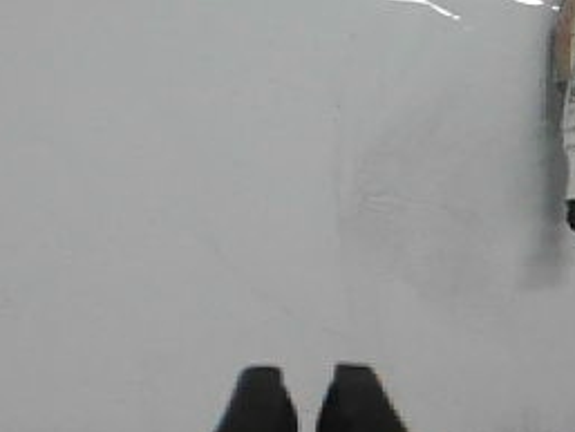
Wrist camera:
From the lens, the point at (146, 177) is about 0.311 meters away.
Straight-line distance, the point at (166, 397) to the point at (271, 57): 0.101 meters.
The point at (155, 54) appears at a camera distance of 0.322 meters.
The distance from the camera to the point at (115, 242) comes out to 0.307 meters.
Looking through the camera, the point at (271, 57) is about 0.321 meters away.
The distance between the lens and the point at (166, 397) is 0.296 meters.
